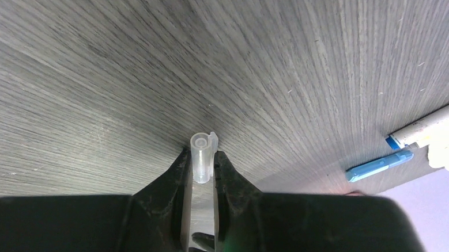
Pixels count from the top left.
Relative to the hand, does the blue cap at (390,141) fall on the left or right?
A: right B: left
A
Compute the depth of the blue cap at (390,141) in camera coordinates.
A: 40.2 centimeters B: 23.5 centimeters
B
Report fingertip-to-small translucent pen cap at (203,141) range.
1.7 centimeters
